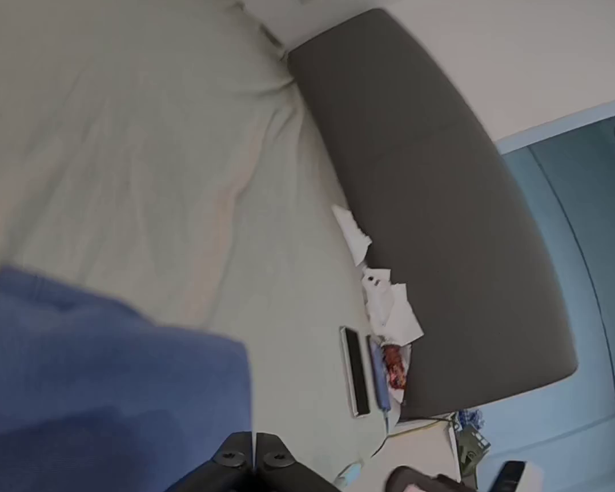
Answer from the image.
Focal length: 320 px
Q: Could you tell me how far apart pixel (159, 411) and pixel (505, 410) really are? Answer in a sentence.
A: The distance from pixel (159, 411) to pixel (505, 410) is 3635 mm.
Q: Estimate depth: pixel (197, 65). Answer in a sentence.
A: Pixel (197, 65) is at a depth of 443 mm.
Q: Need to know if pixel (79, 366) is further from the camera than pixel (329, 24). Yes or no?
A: No
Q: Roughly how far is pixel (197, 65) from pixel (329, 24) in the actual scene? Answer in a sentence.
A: The distance from pixel (197, 65) to pixel (329, 24) is 1120 mm.
